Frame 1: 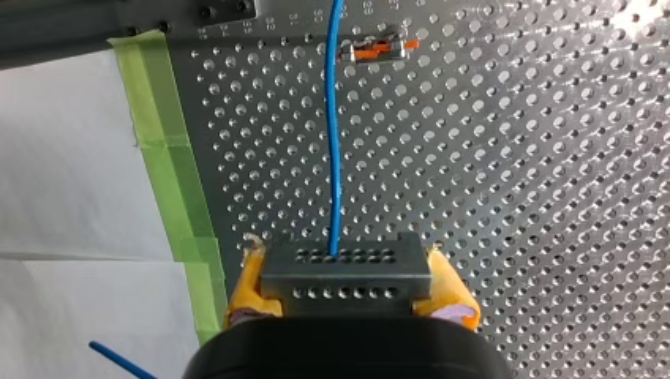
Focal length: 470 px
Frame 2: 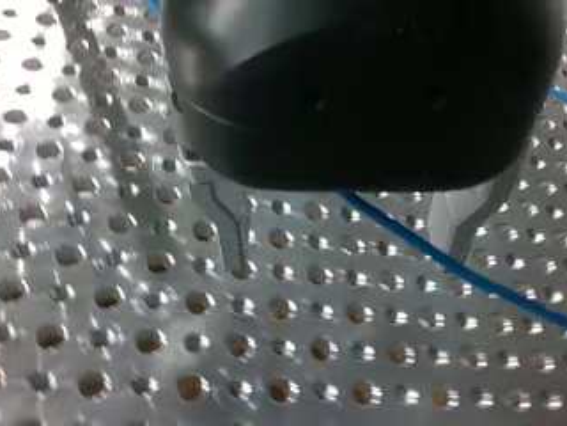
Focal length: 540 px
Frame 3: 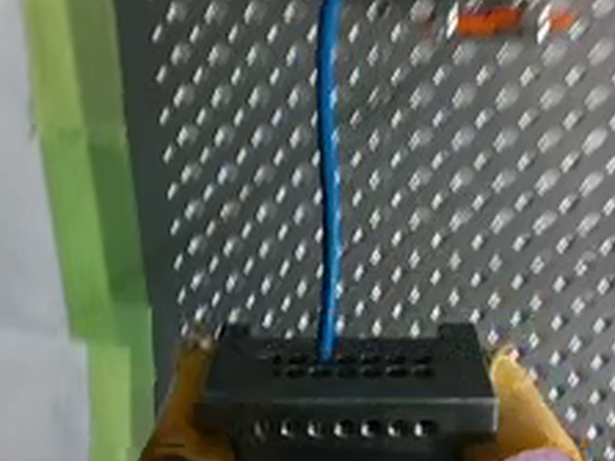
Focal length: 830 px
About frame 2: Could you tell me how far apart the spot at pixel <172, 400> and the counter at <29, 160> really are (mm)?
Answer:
100
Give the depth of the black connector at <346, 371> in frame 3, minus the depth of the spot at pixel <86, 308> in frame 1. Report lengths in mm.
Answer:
-417
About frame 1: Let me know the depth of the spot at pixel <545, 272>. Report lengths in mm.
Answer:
425
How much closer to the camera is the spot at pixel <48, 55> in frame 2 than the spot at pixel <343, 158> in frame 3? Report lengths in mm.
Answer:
188
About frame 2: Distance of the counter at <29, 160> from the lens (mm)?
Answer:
196
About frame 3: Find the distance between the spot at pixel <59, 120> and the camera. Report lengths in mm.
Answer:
447
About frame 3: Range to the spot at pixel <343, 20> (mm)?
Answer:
396
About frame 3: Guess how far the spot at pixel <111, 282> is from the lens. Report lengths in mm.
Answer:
467
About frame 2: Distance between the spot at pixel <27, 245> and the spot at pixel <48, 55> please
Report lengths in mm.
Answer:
89
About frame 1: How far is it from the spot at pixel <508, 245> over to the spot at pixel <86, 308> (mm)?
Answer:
456
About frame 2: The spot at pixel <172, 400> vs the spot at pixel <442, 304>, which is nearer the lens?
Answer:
spot at pixel <172, 400>
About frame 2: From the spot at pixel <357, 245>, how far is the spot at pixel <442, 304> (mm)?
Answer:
39
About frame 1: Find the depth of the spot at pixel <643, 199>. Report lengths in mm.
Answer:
387
